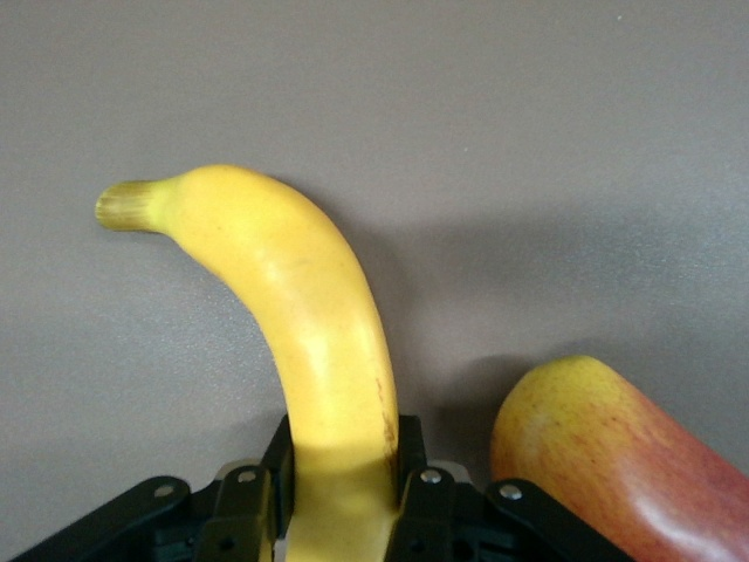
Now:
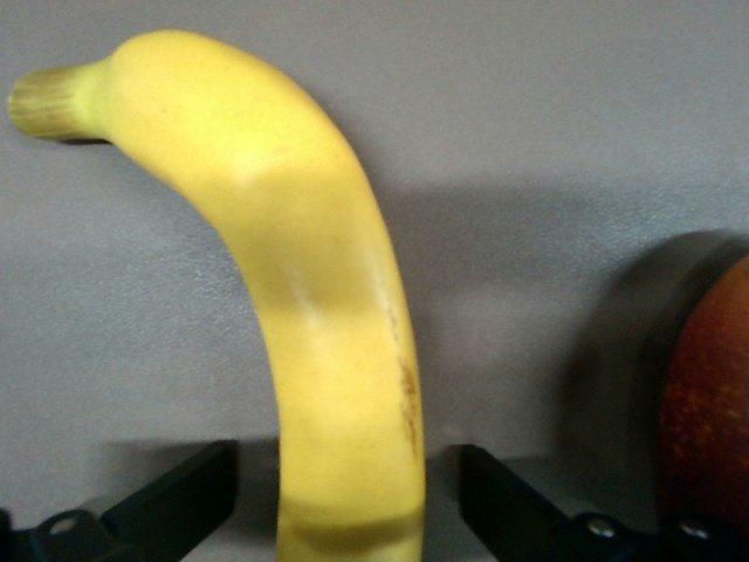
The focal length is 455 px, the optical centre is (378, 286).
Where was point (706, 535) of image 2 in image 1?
moved
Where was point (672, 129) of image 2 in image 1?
[578, 251]
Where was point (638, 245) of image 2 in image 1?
[560, 345]
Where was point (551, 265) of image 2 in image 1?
[490, 365]
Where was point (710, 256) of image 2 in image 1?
[620, 351]
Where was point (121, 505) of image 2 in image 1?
on the gripper
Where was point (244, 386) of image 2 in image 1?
hidden
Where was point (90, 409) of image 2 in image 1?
hidden
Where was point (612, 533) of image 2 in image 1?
on the gripper
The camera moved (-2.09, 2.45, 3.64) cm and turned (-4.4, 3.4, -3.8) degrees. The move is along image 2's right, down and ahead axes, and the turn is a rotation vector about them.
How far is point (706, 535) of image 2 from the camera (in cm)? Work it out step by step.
Match in image 1: it moved, so can't triangulate
Depth ≈ 9.0 cm
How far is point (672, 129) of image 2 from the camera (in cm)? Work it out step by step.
Match in image 1: (578, 251)
Lens distortion: small
Without the rotation = (578, 251) rotated by (4.4, -3.4, 3.8) degrees = (551, 229)
Disparity in x = 551 - 672 = -121 px
Pixels from centre = 551 - 378 = 173 px
Depth = (focal length × move right - pixels from centre × move ahead) / disparity = (455 × (-2.09) - 173 × 3.64) / (-121) = (-950.95 - 629.72) / (-121) = -1580.67 / (-121) = 13.1 cm
